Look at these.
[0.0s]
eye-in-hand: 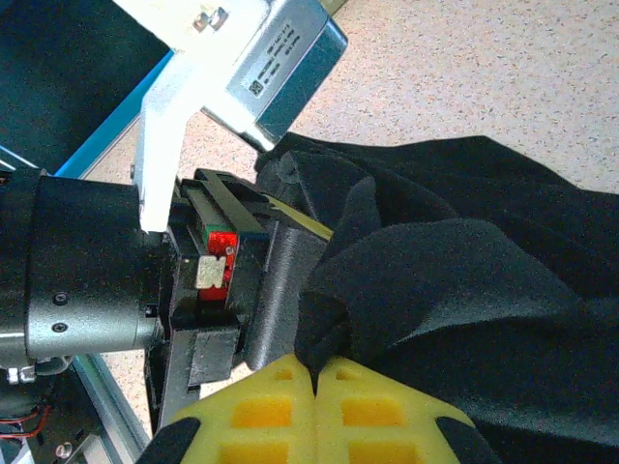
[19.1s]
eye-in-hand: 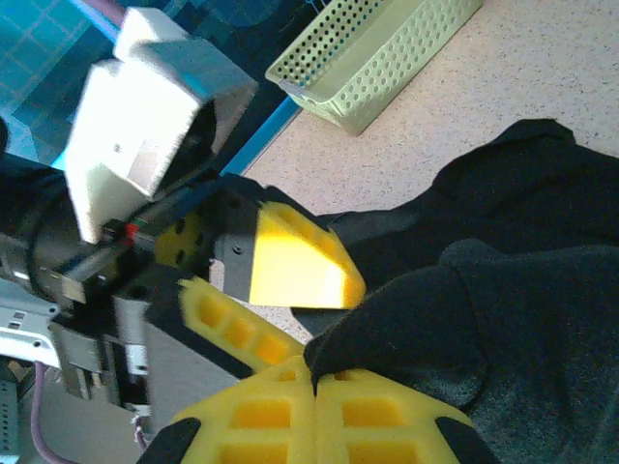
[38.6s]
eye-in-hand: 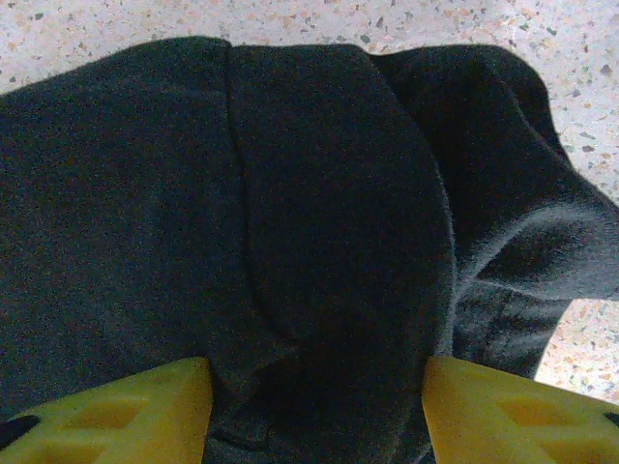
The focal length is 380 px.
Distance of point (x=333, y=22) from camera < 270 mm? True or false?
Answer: True
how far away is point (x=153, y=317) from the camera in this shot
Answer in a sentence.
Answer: The depth of point (x=153, y=317) is 95 mm.
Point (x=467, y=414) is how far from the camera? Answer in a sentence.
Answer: Point (x=467, y=414) sits 68 mm from the camera.
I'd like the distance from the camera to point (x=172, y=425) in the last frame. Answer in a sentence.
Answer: In camera coordinates, point (x=172, y=425) in the last frame has a depth of 71 mm.
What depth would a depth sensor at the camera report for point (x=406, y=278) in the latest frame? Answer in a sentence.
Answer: Point (x=406, y=278) in the latest frame has a depth from the camera of 89 mm.
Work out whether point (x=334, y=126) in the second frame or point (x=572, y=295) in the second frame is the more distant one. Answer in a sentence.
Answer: Of point (x=334, y=126) in the second frame and point (x=572, y=295) in the second frame, the more remote from the camera is point (x=334, y=126) in the second frame.
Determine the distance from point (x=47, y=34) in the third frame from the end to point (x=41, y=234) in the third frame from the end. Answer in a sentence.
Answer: The direct distance between point (x=47, y=34) in the third frame from the end and point (x=41, y=234) in the third frame from the end works out to 562 mm.
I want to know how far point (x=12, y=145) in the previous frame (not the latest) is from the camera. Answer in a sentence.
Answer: Point (x=12, y=145) in the previous frame (not the latest) sits 561 mm from the camera.
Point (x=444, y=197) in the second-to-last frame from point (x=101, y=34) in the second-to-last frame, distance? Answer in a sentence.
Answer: As the crow flies, point (x=444, y=197) in the second-to-last frame to point (x=101, y=34) in the second-to-last frame is 539 mm.
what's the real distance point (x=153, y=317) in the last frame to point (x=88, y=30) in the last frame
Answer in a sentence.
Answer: Between point (x=153, y=317) in the last frame and point (x=88, y=30) in the last frame, the distance is 115 mm.
